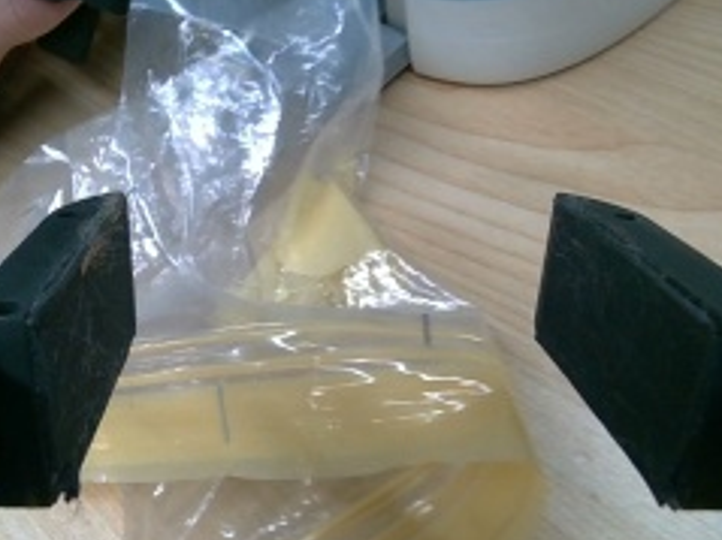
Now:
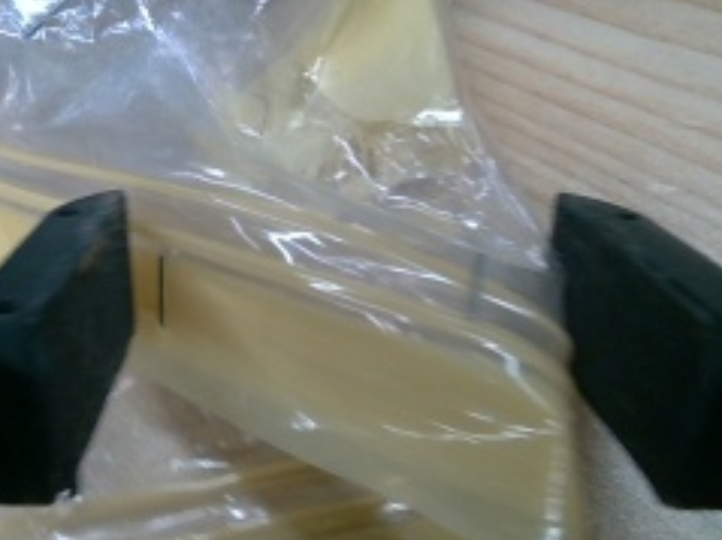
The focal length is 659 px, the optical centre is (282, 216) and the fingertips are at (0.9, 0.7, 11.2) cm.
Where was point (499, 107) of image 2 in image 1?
[430, 262]
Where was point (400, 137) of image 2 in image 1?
[352, 277]
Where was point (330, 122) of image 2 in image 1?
[302, 287]
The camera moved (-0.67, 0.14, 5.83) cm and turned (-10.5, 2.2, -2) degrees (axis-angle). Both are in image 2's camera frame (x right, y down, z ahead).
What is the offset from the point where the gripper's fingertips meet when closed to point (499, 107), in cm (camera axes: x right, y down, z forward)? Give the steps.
Match in image 1: (430, 262)
Lens distortion: small
Corrected for the turn = (430, 262) rotated by (10.5, -2.2, 2) degrees = (404, 146)
Shift in x = 404 - 499 = -95 px
Pixels from centre = 404 - 282 = 122 px
Depth = (focal length × move right - pixels from centre × move ahead) / shift = (659 × (-0.67) - 122 × 5.83) / (-95) = (-441.53 - 711.26) / (-95) = -1152.79 / (-95) = 12.1 cm
Right of the camera = (x - centre x) × depth / focal length = (499 - 282) × 12.1 / 659 = 4.0 cm
Down from the camera = (y - centre y) × depth / focal length = (107 - 216) × 12.1 / 659 = -2.0 cm
Offset = (right, down, depth) - fingertips = (4.0, -2.0, 12.1) - (0.9, 0.7, 11.2) = (3.1, -2.7, 0.9) cm
Is that point where the fingertips would close? no
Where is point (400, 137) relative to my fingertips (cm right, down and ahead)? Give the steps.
Match in image 1: (352, 277)
Lens distortion: small
Corrected for the turn = (352, 277) rotated by (10.5, -2.2, 2) degrees = (326, 158)
Shift in x = 326 - 400 = -74 px
Pixels from centre = 326 - 282 = 44 px
Depth = (focal length × move right - pixels from centre × move ahead) / shift = (659 × (-0.67) - 44 × 5.83) / (-74) = (-441.53 - 256.52) / (-74) = -698.05 / (-74) = 9.4 cm
Right of the camera = (x - centre x) × depth / focal length = (400 - 282) × 9.4 / 659 = 1.7 cm
Down from the camera = (y - centre y) × depth / focal length = (137 - 216) × 9.4 / 659 = -1.1 cm
Offset = (right, down, depth) - fingertips = (1.7, -1.1, 9.4) - (0.9, 0.7, 11.2) = (0.8, -1.8, -1.8) cm
Is that point where the fingertips would close? no
